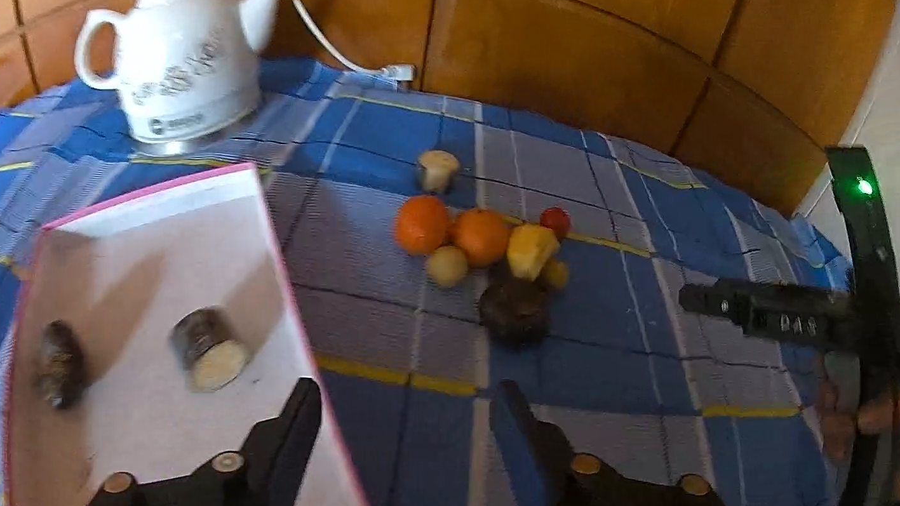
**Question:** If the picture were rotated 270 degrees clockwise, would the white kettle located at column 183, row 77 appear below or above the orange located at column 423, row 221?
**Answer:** Below.

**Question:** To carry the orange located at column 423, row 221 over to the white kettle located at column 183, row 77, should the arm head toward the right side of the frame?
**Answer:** No.

